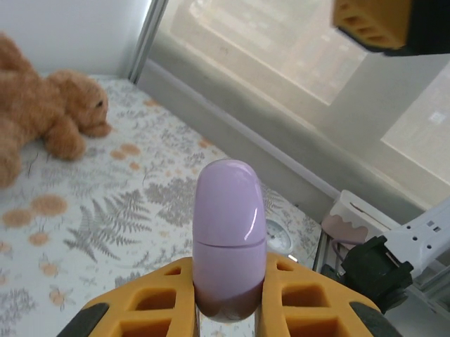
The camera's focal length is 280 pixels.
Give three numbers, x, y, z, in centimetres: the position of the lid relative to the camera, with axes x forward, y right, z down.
7.1, 0.2, 1.0
